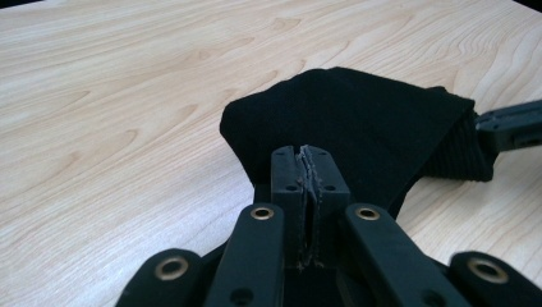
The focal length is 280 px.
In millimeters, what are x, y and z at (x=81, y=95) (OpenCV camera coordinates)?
(-158, -49, 229)

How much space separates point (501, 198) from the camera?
0.195 m

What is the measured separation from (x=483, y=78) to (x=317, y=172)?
28.5cm

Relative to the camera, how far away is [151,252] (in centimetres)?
16.0

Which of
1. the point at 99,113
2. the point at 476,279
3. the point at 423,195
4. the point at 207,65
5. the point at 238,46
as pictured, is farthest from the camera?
the point at 238,46

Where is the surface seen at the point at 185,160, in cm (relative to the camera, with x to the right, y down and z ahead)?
(-6.1, 0.5, 19.8)

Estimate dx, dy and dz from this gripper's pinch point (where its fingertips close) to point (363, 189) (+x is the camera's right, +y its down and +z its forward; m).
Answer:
(0.032, 0.009, 0.012)

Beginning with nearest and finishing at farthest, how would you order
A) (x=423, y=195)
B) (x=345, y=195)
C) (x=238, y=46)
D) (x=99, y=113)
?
(x=345, y=195), (x=423, y=195), (x=99, y=113), (x=238, y=46)

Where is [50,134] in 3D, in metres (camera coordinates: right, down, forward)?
(-0.163, -0.014, 0.203)

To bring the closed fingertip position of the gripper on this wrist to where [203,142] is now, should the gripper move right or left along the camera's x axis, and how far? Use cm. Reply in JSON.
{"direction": "left", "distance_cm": 6.0}

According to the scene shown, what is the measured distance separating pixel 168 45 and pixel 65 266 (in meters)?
0.211

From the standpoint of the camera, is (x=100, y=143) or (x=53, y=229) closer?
(x=53, y=229)

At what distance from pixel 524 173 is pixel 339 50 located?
191mm

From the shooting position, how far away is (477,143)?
0.180 m

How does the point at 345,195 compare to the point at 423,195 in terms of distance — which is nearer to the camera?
the point at 345,195

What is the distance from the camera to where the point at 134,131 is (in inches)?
8.29

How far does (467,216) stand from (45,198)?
0.904ft

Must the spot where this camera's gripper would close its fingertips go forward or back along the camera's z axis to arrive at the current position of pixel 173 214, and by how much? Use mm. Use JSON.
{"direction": "forward", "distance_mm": 60}

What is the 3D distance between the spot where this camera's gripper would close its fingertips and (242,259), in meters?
0.061

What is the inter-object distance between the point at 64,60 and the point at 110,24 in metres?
0.066

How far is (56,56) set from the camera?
255 mm

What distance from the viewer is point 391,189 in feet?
0.418

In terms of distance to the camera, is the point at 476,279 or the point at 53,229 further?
the point at 53,229

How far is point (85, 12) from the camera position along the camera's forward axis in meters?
0.301

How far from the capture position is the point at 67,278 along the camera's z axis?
0.149m

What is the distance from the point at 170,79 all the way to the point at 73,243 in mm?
149

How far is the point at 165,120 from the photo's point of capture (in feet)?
0.716
